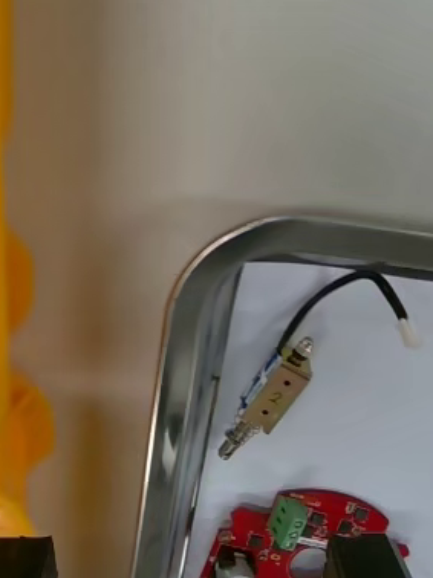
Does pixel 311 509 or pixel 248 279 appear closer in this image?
pixel 248 279

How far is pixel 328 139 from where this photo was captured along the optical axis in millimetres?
202

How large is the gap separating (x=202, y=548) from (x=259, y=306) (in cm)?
11.9

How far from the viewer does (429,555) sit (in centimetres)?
28.3

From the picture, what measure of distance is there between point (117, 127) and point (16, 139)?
0.034 metres

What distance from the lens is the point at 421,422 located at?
0.823 feet

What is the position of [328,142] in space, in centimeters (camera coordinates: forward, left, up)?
(20.2, -3.7, 4.9)

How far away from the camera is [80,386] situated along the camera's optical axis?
9.20 inches

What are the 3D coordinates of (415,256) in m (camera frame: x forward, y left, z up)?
(0.187, -0.061, 0.010)

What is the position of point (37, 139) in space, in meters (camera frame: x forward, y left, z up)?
(0.195, 0.059, 0.049)

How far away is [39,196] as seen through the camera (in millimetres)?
202

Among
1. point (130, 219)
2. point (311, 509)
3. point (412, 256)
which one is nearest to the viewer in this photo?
point (412, 256)

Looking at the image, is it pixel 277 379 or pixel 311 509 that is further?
pixel 311 509

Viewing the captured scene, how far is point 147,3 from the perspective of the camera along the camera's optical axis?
0.180 meters

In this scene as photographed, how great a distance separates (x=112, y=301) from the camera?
22.0 centimetres

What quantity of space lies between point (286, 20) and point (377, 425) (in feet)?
0.524

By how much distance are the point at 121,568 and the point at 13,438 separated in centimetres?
10.9

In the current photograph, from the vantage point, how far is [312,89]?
19.5 cm

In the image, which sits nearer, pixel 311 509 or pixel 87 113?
pixel 87 113

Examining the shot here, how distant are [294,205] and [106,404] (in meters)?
0.107

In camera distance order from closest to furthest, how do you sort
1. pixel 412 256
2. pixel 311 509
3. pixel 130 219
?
pixel 412 256 → pixel 130 219 → pixel 311 509

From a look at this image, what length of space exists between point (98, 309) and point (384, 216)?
0.356 feet

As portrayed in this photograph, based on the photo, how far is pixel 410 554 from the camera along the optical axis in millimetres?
282
